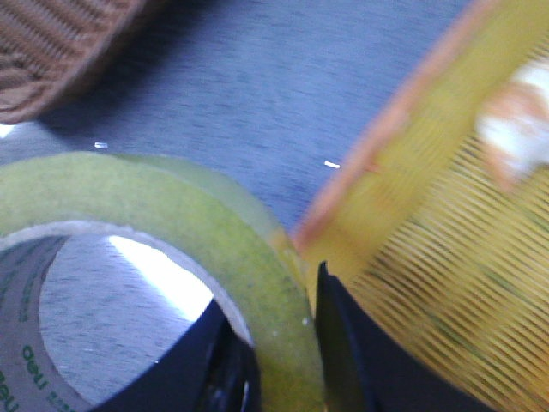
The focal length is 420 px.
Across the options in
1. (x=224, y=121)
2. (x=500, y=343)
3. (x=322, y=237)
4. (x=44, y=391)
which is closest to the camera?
(x=44, y=391)

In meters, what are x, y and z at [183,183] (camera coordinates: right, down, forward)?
(-0.020, -0.003, 0.098)

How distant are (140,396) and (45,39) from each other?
14.14 inches

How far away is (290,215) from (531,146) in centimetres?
15.8

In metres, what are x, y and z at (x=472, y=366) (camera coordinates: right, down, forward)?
(0.125, 0.106, 0.265)

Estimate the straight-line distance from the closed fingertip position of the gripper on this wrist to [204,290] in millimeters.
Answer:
195

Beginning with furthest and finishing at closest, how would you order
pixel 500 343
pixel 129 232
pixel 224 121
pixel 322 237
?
1. pixel 224 121
2. pixel 500 343
3. pixel 322 237
4. pixel 129 232

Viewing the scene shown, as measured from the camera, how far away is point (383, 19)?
0.334 meters

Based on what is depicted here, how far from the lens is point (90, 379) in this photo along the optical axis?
0.296 meters

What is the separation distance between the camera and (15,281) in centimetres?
13.2

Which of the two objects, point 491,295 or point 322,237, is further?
point 491,295

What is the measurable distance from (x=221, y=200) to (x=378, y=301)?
207 millimetres

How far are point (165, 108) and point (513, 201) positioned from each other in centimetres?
26.2

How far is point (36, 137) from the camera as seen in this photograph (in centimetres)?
34.1

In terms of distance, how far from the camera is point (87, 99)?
1.128ft

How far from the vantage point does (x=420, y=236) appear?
0.285 meters

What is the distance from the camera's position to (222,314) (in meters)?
0.093

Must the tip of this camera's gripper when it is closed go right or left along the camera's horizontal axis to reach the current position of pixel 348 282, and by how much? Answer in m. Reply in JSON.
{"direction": "right", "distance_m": 0.047}

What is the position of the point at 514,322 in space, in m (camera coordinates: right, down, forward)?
(0.153, 0.080, 0.270)

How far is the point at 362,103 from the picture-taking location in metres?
0.321

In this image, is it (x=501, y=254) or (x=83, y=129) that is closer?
(x=501, y=254)

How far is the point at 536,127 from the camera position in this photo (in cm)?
25.2

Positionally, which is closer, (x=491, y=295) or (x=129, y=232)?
(x=129, y=232)

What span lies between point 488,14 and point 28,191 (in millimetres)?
261

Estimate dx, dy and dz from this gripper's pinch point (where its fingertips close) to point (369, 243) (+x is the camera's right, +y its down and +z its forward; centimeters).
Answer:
(5.9, -0.2, 15.3)

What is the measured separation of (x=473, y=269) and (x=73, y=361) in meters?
0.281

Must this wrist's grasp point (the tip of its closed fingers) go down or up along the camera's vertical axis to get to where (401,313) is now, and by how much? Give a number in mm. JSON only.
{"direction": "down", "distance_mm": 44}
